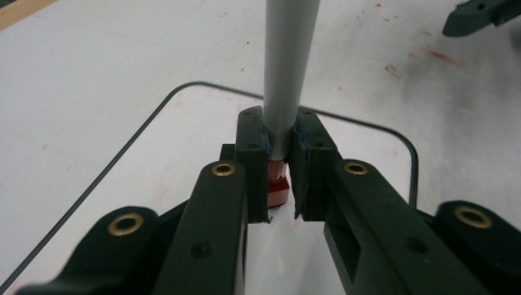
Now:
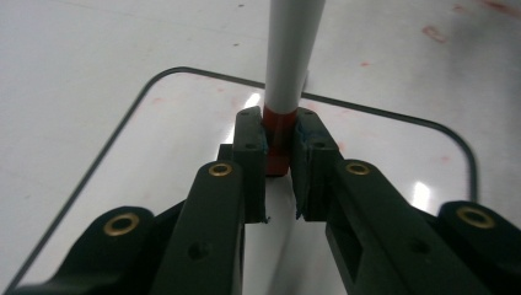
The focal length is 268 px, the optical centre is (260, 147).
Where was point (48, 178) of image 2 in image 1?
[86, 156]
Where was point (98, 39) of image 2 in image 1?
[132, 59]
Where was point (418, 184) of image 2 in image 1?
hidden
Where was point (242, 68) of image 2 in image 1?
[246, 86]
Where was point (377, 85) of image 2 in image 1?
[349, 103]
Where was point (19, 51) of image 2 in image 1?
[67, 63]
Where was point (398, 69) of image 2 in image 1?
[365, 93]
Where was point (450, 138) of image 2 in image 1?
[402, 142]
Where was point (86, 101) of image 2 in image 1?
[120, 102]
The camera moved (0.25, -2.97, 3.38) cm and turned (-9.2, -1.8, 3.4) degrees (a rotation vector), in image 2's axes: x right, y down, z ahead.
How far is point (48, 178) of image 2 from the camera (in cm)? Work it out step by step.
Match in image 1: (86, 156)
Lens distortion: small
With the camera's turn undone = (86, 156) rotated by (9.2, 1.8, -3.4) degrees = (97, 123)
Disparity in y = 123 - 178 = -55 px
Pixels from centre = 123 - 147 = -24 px
Depth = (focal length · move down - pixels from centre · move ahead) / disparity = (268 · (-2.97) - (-24) · 3.38) / (-55) = (-795.96 - (-81.12)) / (-55) = -714.84 / (-55) = 13.0 cm
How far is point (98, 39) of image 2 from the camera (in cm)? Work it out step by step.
Match in image 1: (132, 59)
Lens distortion: small
With the camera's turn undone = (132, 59) rotated by (9.2, 1.8, -3.4) degrees = (128, 18)
Disparity in x = 128 - 98 = 30 px
Pixels from centre = 128 - 260 = -132 px
Depth = (focal length · move right - pixels from centre · move ahead) / disparity = (268 · 0.25 - (-132) · 3.38) / 30 = (67 - (-446.16)) / 30 = 513.16 / 30 = 17.1 cm
